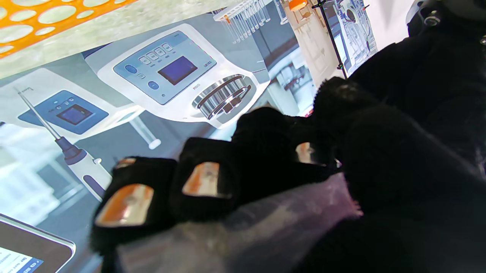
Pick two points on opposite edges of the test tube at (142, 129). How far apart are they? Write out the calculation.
True size ≈ 9.7 cm
Edge pixels: (134, 118), (156, 146)
Size in pixels = sqrt((156 - 134)^2 + (146 - 118)^2) = 36 px
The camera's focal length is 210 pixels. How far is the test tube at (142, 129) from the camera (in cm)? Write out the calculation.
Distance = focal length * true size / size in pixels = 210 * 9.7 / 36 = 56.6 cm
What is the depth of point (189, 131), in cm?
67.7
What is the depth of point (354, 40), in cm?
183.4
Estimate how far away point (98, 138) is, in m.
0.50
